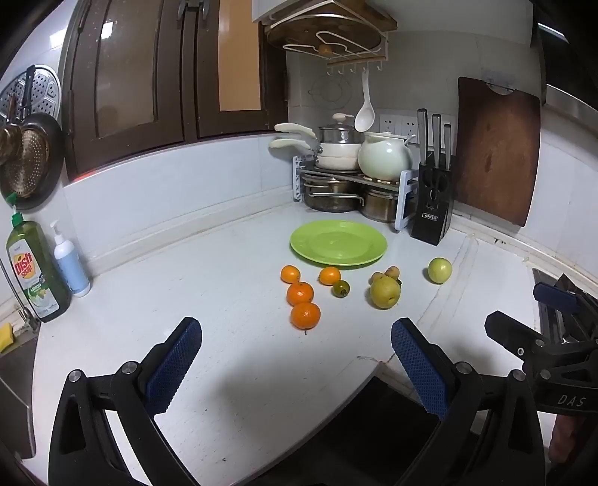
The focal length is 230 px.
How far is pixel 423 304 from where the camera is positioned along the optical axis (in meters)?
0.34

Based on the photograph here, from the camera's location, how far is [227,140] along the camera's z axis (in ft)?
1.94

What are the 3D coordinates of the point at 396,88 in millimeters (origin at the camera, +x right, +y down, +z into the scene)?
(333, -546, 564)

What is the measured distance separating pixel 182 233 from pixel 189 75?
485mm

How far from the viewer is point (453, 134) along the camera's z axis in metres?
0.50

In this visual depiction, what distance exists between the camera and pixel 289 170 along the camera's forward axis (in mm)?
789

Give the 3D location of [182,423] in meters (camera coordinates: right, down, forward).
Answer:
(-0.130, 0.193, 0.184)

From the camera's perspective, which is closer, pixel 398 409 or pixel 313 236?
pixel 398 409

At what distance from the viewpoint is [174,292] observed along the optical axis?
39.2cm

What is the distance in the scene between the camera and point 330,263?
43.4cm

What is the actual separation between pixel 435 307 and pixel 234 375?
33.1cm

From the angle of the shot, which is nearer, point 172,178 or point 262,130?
point 172,178

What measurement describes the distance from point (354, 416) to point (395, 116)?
2.675ft

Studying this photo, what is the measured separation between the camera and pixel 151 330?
0.30 metres

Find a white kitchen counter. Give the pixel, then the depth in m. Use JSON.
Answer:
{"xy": [224, 299], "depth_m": 0.377}

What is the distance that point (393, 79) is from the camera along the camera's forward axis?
55.2 cm

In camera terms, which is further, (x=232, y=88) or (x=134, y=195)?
(x=232, y=88)

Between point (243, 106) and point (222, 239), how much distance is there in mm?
465
